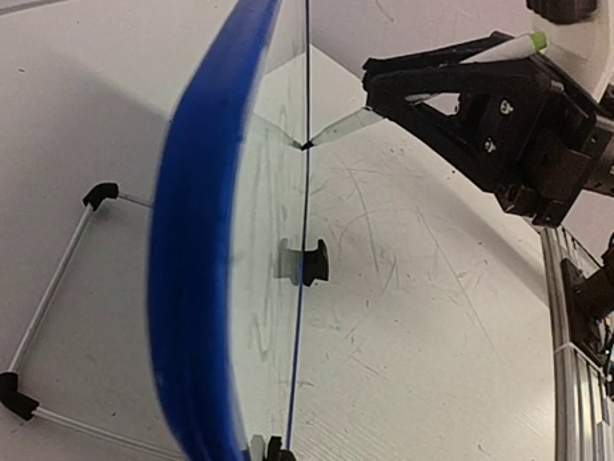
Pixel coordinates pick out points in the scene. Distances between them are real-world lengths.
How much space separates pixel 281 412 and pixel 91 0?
48.8cm

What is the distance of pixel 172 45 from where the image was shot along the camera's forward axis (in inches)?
18.24

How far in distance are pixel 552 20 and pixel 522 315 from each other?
40.0cm

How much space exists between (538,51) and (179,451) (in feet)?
0.87

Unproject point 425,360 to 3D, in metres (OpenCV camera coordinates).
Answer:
(0.097, 0.103, 0.348)

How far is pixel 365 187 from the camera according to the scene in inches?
18.57

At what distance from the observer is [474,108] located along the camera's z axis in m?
0.21

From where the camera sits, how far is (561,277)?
1.988ft

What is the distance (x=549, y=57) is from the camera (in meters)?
0.19

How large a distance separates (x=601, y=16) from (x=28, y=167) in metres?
0.34

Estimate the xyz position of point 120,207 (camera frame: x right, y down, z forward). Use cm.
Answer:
(-12.3, -1.6, 28.3)

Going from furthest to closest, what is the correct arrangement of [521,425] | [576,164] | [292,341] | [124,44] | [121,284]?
[124,44]
[521,425]
[292,341]
[121,284]
[576,164]

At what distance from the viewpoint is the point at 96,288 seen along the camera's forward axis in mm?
237

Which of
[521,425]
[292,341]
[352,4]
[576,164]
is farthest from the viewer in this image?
[352,4]

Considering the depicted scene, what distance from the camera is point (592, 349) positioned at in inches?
20.11

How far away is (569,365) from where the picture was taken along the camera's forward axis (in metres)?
0.47

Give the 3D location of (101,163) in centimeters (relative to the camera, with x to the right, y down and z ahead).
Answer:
(-14.6, -4.9, 29.9)

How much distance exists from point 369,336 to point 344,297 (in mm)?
35

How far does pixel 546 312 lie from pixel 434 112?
0.44 m

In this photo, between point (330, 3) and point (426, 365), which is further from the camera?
point (330, 3)

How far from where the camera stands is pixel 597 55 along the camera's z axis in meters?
0.17

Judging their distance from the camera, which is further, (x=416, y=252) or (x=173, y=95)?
(x=416, y=252)

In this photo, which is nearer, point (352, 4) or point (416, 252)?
point (416, 252)
